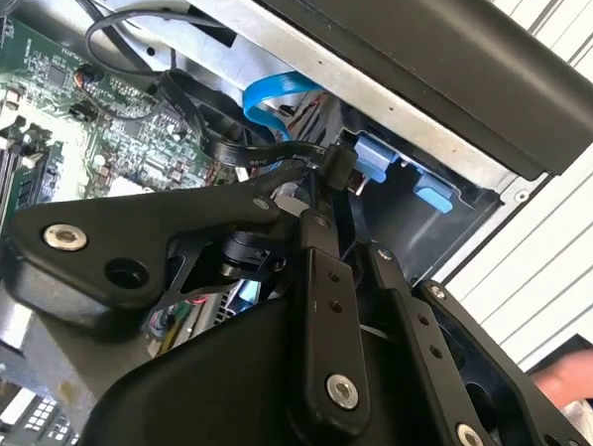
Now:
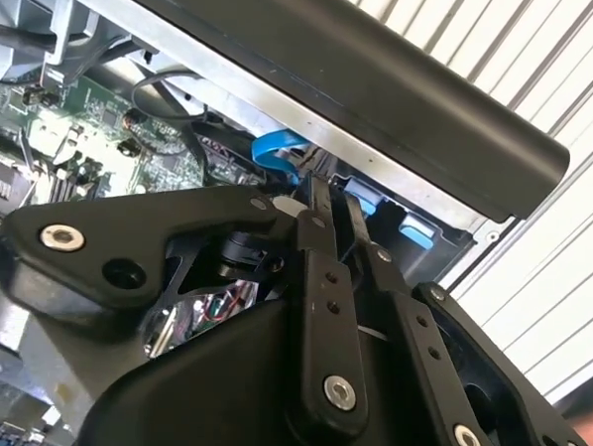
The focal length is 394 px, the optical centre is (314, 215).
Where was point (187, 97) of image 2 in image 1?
[150, 52]
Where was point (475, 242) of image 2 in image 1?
[502, 203]
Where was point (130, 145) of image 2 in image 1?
[85, 108]
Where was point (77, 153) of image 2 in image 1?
[20, 118]
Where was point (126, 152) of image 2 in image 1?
[80, 116]
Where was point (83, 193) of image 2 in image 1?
[30, 165]
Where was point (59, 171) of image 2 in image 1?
[0, 139]
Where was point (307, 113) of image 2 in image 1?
[318, 50]
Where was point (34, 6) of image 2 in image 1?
out of view
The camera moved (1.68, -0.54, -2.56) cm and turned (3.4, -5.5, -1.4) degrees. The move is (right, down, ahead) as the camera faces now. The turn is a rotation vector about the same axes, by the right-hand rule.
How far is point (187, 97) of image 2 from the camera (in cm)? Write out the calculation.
Same point in image 1: (150, 52)
Lens distortion: small
With the camera's turn undone = (150, 52) rotated by (-3.4, 5.5, 1.4) degrees = (199, 80)
Shift in y = 80 - 97 = -17 px
Pixels from centre = 80 - 215 = -135 px
Depth = (focal length * move down - pixels from centre * move ahead) / shift = (394 * (-0.54) - (-135) * (-2.56)) / (-17) = (-212.76 - 345.6) / (-17) = -558.36 / (-17) = 32.8 cm
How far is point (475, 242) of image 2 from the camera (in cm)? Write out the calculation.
Same point in image 1: (502, 203)
Lens distortion: small
With the camera's turn undone = (502, 203) rotated by (-3.4, 5.5, 1.4) degrees = (551, 232)
Shift in x = 551 - 475 = 76 px
Pixels from centre = 551 - 314 = 237 px
Depth = (focal length * move right - pixels from centre * move ahead) / shift = (394 * 1.68 - 237 * (-2.56)) / 76 = (661.92 - (-606.72)) / 76 = 1268.64 / 76 = 16.7 cm
